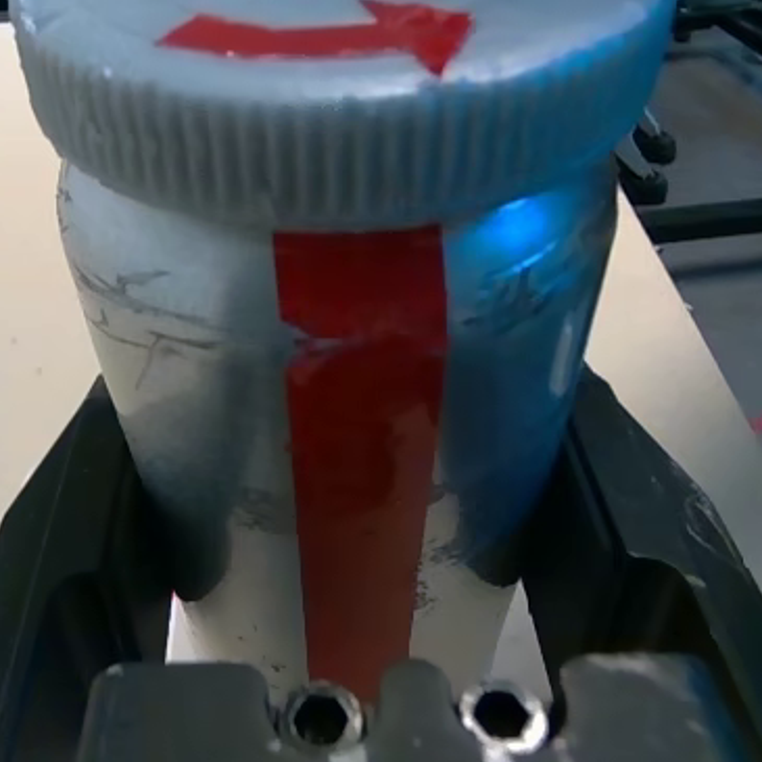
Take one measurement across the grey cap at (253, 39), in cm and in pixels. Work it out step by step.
Real size ~ 5.5 cm
Edges: (17, 39), (667, 39)
Size in pixels = 667 - 17 = 650 px
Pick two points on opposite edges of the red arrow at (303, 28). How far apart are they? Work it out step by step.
Real size ~ 2.3 cm
Edges: (190, 19), (465, 41)
Size in pixels = sqrt((465 - 190)**2 + (41 - 19)**2) = 276 px
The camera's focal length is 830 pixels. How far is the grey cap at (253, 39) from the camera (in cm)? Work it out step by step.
Distance from the camera = focal length * real size / size in pixels = 830 * 5.5 / 650 = 7.0 cm
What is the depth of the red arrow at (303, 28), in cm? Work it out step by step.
Distance from the camera = focal length * real size / size in pixels = 830 * 2.3 / 276 = 6.9 cm
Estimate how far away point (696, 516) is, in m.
0.090
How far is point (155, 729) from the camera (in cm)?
6.8
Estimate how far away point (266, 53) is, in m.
0.065
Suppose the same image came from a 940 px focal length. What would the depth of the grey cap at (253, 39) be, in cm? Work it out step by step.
Distance from the camera = focal length * real size / size in pixels = 940 * 5.5 / 650 = 8.0 cm
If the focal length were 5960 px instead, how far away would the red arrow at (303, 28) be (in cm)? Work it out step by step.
Distance from the camera = focal length * real size / size in pixels = 5960 * 2.3 / 276 = 49.7 cm
